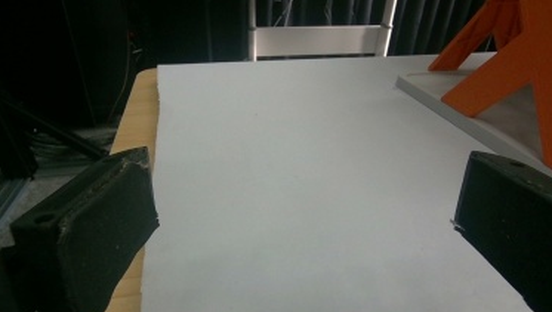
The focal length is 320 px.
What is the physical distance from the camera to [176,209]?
0.188 m

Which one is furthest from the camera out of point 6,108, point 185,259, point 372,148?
point 6,108

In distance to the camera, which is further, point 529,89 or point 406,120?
point 529,89

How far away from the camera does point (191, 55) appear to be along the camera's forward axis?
5.121ft

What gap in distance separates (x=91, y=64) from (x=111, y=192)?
1.671 meters

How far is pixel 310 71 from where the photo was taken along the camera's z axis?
400 millimetres

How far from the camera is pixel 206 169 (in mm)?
222

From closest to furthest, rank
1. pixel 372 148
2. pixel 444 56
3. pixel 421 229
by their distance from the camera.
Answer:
pixel 421 229 → pixel 372 148 → pixel 444 56

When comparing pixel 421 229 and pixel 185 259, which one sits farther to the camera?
pixel 421 229

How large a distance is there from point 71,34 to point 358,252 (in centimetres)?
162.8

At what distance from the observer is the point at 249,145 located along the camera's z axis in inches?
9.80

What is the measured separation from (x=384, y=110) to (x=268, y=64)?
0.177 meters

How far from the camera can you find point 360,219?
184 mm

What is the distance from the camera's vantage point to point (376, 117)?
297mm

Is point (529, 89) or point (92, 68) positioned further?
point (92, 68)

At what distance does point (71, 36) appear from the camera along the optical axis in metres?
1.370

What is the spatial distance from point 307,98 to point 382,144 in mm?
102

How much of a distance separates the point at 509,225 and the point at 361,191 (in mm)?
128

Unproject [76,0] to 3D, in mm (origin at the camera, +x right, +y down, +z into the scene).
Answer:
(-842, -656, 1321)

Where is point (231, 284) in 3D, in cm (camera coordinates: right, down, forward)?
(-2.0, 5.9, 14.7)

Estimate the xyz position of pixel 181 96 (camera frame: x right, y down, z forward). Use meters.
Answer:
(-0.097, -0.061, 0.325)

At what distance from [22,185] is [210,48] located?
0.977 metres

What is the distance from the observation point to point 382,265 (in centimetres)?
15.8
